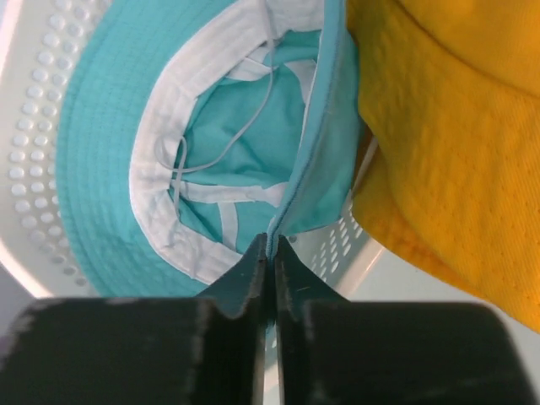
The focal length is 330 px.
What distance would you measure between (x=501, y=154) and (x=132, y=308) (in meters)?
0.099

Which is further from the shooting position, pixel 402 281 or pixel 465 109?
pixel 402 281

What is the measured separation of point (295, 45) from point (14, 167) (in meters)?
0.207

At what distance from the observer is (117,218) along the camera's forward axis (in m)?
0.242

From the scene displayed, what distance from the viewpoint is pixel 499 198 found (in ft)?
0.299

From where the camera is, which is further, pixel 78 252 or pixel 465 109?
pixel 78 252

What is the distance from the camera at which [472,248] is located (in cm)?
9.5

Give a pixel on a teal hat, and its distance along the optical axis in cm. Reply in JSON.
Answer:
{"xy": [143, 143], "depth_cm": 24.1}

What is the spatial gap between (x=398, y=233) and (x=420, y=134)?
0.132 ft

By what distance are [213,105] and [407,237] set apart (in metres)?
0.171

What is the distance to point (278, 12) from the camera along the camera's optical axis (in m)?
0.194

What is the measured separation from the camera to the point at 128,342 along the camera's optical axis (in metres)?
0.032

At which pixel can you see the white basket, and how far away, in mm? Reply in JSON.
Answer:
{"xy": [34, 152], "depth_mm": 231}

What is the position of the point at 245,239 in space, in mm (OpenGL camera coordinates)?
(-20, -25, -243)

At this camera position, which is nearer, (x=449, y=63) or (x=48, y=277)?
(x=449, y=63)

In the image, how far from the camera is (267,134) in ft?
0.760

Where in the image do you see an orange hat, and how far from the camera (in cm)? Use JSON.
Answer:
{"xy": [456, 143], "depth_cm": 10.0}

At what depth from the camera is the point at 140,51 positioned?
0.733 feet

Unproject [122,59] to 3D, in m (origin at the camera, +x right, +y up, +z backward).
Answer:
(-0.104, 0.100, -0.225)

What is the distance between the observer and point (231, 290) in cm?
8.6
